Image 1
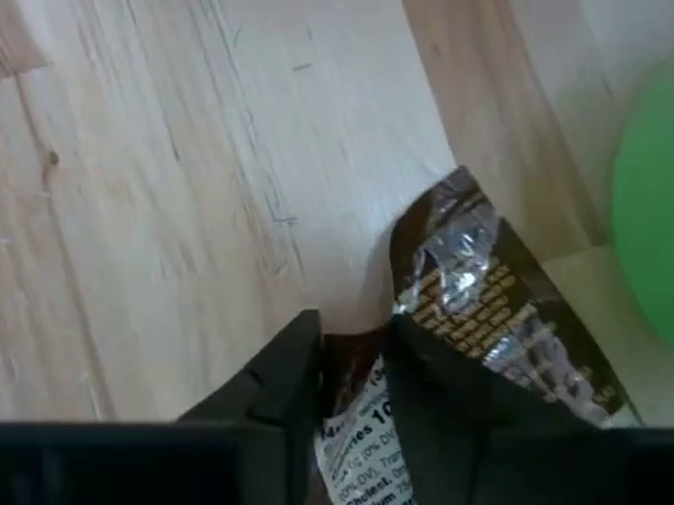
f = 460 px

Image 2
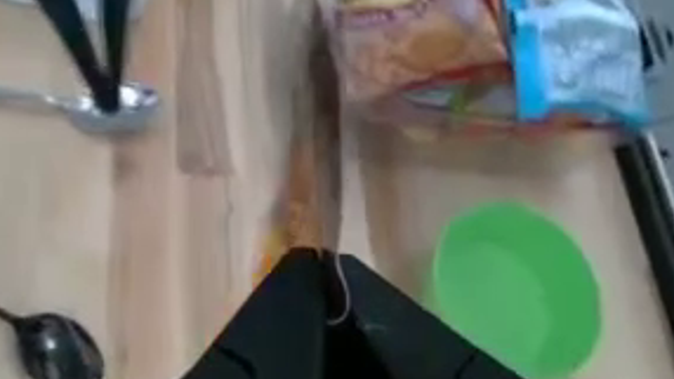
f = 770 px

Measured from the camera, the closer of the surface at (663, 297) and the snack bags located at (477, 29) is the snack bags located at (477, 29).
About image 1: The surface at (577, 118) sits 10.5 cm from the camera.
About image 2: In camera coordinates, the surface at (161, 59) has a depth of 53.7 cm.
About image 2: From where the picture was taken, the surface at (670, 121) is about 205.6 cm away.
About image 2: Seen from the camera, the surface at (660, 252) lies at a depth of 60.4 cm.
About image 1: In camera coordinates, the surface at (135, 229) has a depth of 9.7 cm.
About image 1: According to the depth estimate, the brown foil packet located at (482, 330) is 9.8 cm from the camera.
